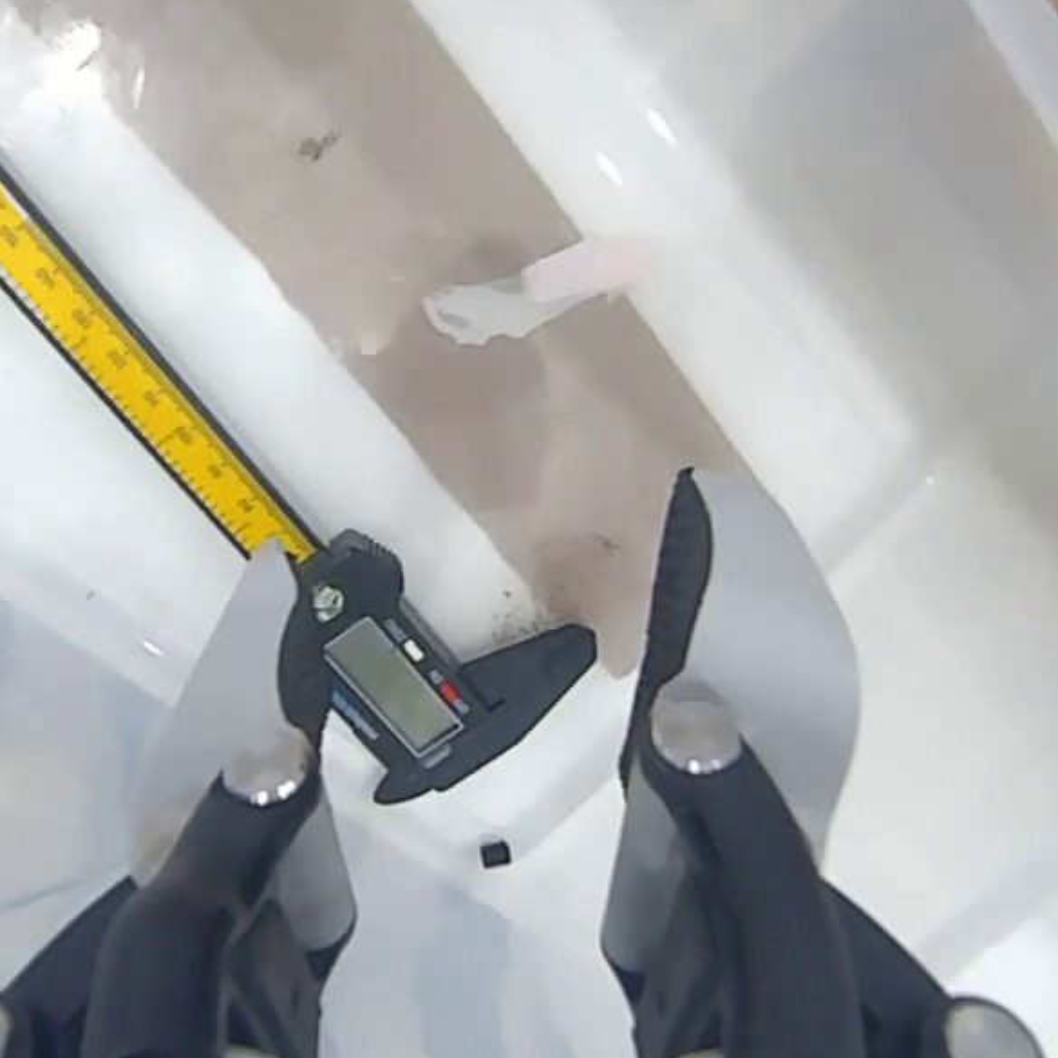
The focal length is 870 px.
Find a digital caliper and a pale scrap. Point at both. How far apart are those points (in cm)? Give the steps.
Digital caliper: at (402, 684), depth ≈ 21.1 cm
Pale scrap: at (529, 295), depth ≈ 19.4 cm
Offset in the image plane ≈ 9.4 cm
Depth offset = 21.1 - 19.4 = 1.7 cm
Distance = √(offset in the image plane² + depth offset²) = √(9.4² + 1.7²) = 9.6 cm
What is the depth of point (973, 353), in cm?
21.8
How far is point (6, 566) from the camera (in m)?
0.199
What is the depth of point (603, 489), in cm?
21.5
